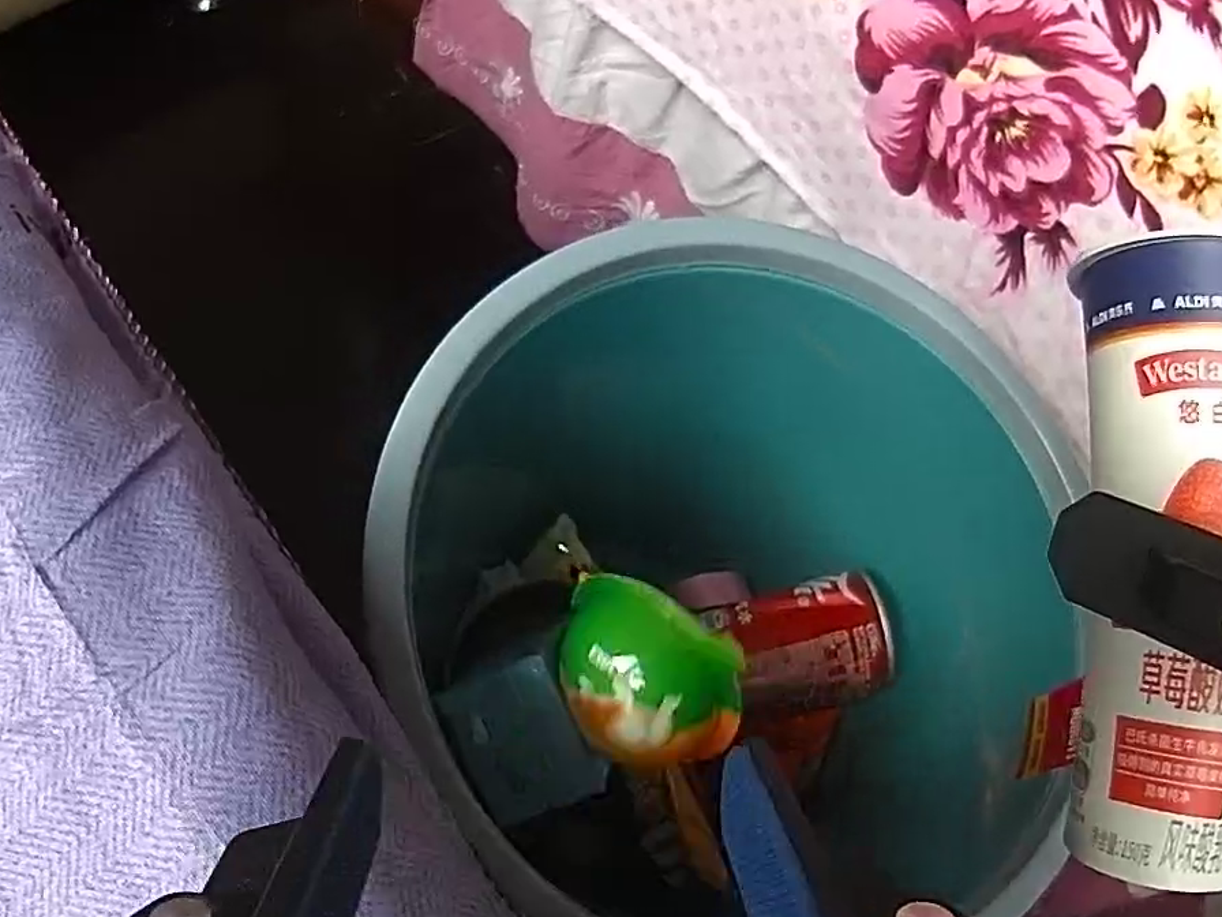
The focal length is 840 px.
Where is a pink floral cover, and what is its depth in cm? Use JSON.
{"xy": [979, 10], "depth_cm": 24.8}
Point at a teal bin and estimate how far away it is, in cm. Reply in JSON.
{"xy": [748, 412], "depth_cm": 33.1}
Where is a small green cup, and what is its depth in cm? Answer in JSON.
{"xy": [645, 678], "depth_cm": 24.6}
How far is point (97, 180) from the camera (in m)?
0.786
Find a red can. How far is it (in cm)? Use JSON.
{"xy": [823, 637], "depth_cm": 32.3}
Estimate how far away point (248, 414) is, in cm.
73.6
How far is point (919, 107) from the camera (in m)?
0.293
